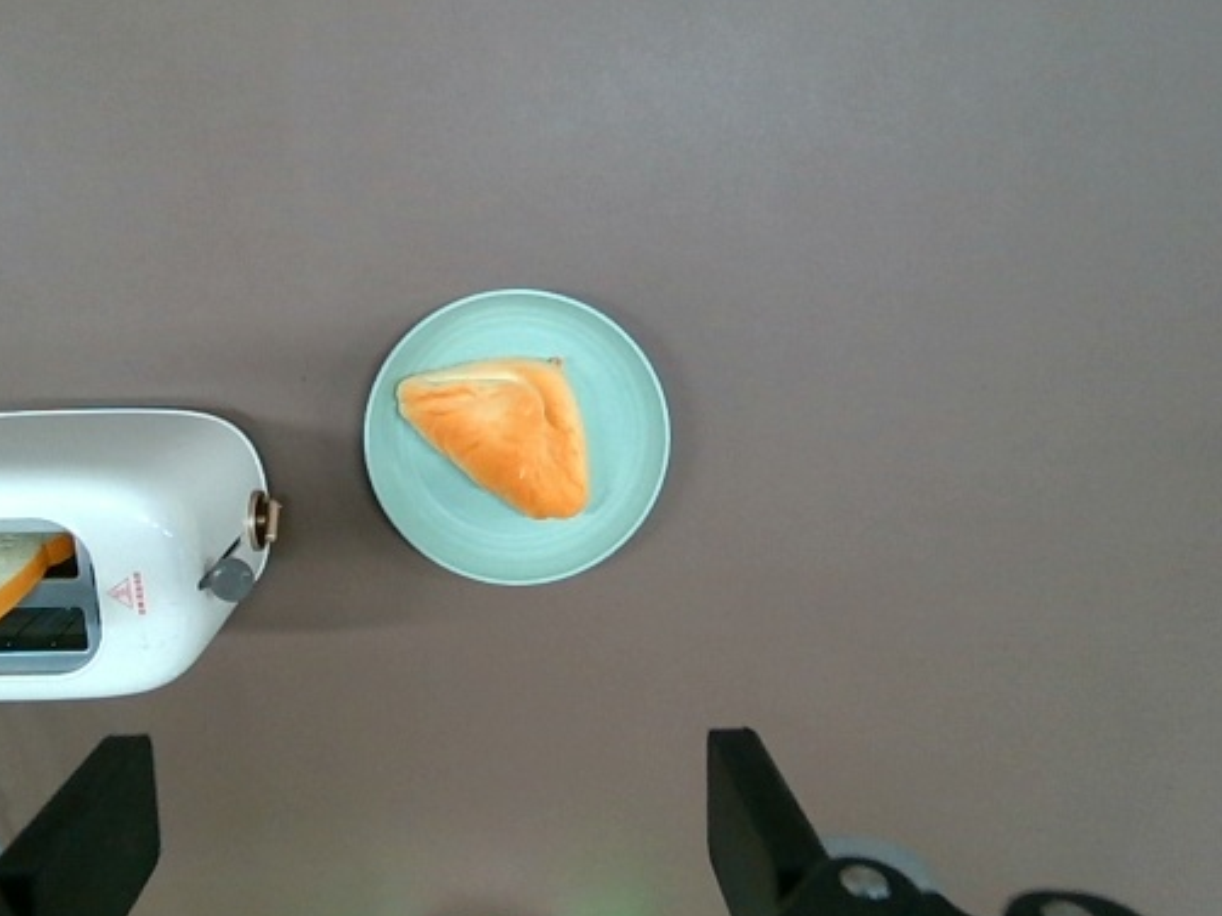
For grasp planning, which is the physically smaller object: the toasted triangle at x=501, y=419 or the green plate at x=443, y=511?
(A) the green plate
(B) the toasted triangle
(B)
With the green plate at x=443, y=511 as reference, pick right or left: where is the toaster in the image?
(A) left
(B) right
(A)
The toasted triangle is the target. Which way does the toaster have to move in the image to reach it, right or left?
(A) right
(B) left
(A)
